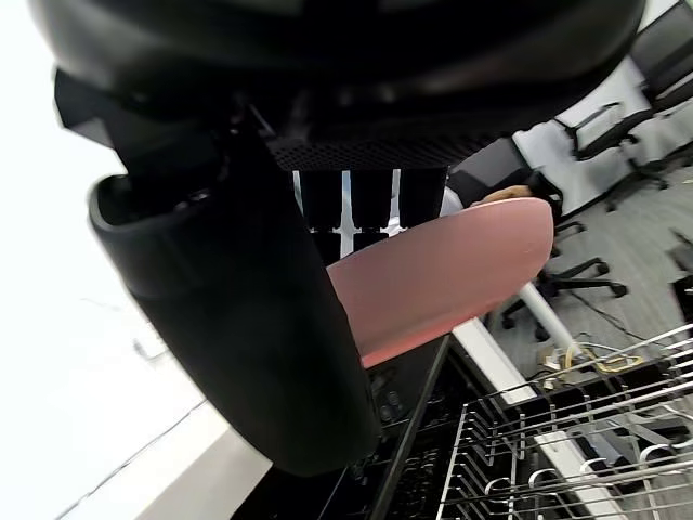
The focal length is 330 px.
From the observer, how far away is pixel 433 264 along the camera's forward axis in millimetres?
101

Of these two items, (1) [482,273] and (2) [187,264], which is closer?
(2) [187,264]

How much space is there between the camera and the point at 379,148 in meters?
0.073

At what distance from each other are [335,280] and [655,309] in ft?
5.484

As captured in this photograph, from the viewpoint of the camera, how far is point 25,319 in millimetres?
605

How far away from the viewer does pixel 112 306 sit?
0.718 metres

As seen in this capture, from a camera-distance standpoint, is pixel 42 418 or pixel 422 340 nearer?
pixel 422 340

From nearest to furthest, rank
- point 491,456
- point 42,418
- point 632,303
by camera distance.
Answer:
1. point 491,456
2. point 42,418
3. point 632,303

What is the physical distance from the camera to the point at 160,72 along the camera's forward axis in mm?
38

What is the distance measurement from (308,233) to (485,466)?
1.708ft

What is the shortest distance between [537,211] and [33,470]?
0.780m

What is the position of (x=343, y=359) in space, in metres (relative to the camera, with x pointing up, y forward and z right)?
(-0.019, 0.065, -0.001)

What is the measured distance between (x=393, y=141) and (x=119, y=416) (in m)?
0.785

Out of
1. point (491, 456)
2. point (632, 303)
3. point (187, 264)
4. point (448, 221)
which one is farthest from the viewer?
point (632, 303)

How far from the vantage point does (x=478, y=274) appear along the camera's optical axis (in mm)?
105

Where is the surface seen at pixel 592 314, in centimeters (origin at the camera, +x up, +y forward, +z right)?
(-22.6, 151.9, 112.6)

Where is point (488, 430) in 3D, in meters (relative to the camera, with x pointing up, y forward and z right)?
(-0.246, 0.489, 0.206)

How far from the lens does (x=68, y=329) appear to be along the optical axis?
64.2 cm

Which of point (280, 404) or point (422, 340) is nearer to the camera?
point (280, 404)

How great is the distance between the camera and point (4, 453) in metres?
0.499

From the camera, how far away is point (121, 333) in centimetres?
70.3

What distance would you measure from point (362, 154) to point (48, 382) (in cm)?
77.9

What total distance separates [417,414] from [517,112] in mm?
404
